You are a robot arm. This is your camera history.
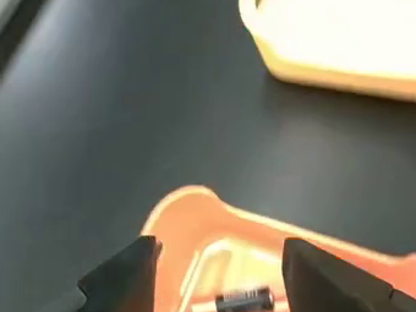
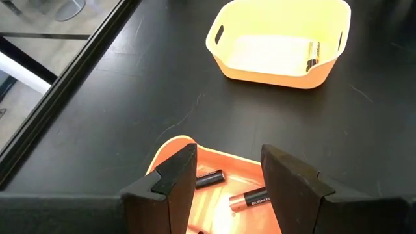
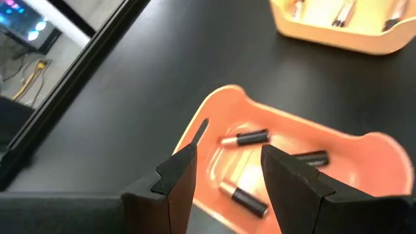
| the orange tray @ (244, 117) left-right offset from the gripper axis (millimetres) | 26 right |
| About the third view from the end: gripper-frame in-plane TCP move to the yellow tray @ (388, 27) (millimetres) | 129 right, 68 up |
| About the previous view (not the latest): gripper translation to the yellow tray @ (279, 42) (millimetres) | 86 right, 56 up, 214 forward |
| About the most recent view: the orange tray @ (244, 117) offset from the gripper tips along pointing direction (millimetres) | 111 |
